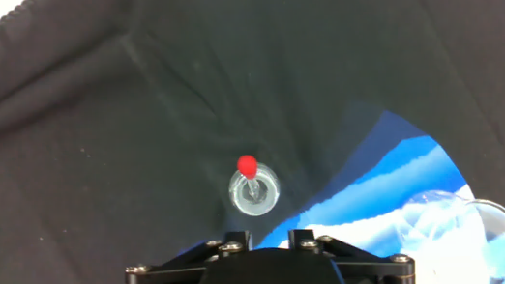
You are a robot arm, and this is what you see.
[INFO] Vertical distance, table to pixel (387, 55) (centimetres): 0.0
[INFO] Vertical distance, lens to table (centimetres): 44.1
